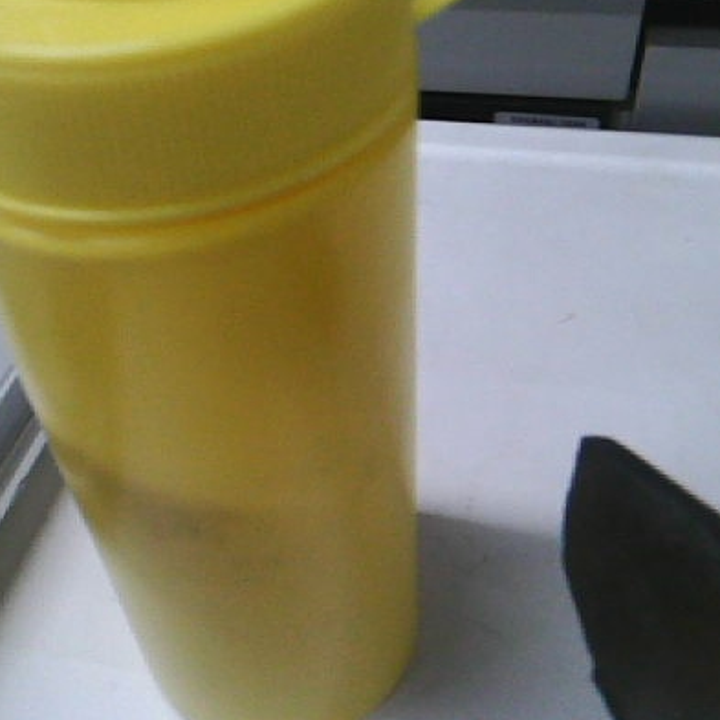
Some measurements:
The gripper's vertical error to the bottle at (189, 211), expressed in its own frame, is 4.3 cm up.
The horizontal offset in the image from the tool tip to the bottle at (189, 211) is 1.2 cm left.
